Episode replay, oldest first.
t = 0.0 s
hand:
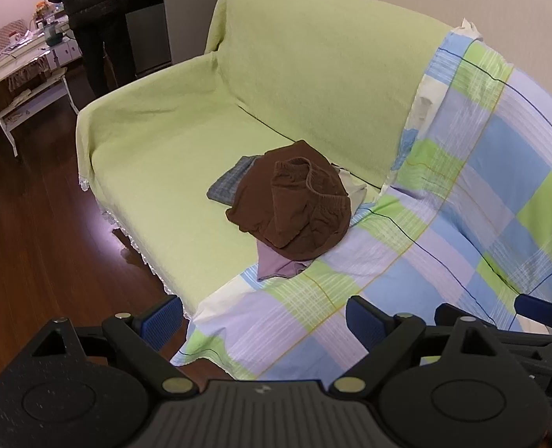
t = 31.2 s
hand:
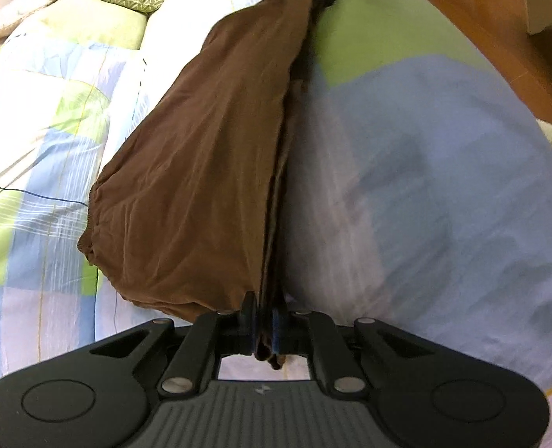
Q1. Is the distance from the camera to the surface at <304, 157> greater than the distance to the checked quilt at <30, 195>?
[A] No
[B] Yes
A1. A

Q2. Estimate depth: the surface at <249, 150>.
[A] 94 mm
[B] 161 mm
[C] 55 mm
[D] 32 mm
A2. B

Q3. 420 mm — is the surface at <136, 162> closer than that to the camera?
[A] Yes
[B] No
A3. A

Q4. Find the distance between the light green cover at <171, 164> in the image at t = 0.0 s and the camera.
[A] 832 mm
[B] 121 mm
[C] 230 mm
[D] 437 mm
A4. A

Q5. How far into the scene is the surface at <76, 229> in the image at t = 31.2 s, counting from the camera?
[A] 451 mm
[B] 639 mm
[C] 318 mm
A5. A

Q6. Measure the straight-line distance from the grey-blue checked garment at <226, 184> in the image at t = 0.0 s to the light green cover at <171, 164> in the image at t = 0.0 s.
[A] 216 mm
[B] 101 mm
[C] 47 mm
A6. A

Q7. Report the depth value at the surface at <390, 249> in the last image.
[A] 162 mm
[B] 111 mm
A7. B

